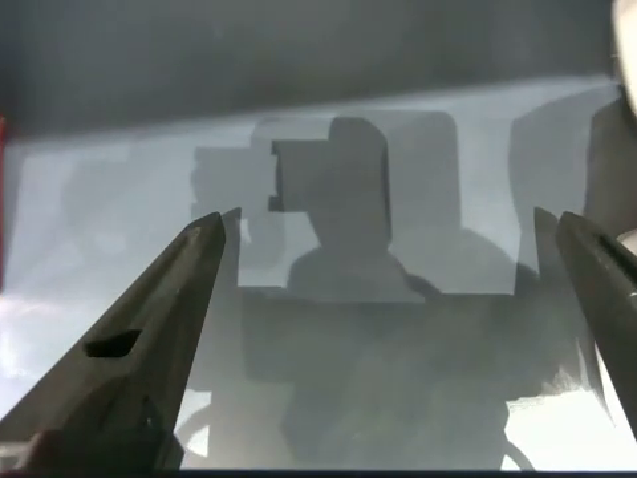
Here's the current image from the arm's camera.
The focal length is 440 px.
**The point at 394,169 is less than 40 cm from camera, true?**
Yes.

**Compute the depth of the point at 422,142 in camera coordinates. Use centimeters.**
Approx. 14.9 cm.

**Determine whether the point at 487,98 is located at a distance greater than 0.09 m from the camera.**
Yes.

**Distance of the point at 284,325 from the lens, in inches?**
Approx. 5.4 in.

